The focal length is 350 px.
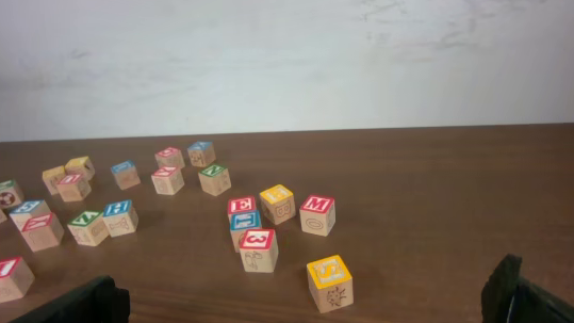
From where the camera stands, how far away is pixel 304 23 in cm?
55.2

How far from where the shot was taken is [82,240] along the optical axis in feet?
1.336

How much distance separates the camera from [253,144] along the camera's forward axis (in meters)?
0.614

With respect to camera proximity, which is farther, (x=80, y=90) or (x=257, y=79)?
(x=80, y=90)

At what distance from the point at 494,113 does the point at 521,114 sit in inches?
1.59

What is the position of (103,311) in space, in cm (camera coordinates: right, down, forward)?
(-4.4, 3.6, 8.2)

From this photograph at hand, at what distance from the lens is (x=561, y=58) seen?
1.669ft

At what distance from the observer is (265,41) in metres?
0.576

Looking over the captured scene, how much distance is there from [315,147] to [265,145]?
0.090 metres

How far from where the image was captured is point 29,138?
76.8 centimetres

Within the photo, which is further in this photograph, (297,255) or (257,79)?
(257,79)

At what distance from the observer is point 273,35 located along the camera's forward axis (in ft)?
1.867

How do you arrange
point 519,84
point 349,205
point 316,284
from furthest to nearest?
point 519,84 → point 349,205 → point 316,284

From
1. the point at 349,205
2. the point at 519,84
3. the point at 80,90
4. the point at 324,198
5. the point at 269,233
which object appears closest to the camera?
the point at 269,233

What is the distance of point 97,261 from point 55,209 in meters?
0.173

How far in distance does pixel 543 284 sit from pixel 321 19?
0.446 meters

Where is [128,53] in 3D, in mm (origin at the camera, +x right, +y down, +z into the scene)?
(-288, -195, 631)

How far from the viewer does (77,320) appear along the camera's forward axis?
0.236ft

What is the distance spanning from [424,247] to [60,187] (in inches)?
19.54

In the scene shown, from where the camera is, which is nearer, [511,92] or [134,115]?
[511,92]

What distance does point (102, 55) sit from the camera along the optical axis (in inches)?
25.26

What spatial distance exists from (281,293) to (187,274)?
0.102 metres

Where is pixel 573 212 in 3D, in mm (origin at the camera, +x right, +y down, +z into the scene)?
(304, 54, 361)
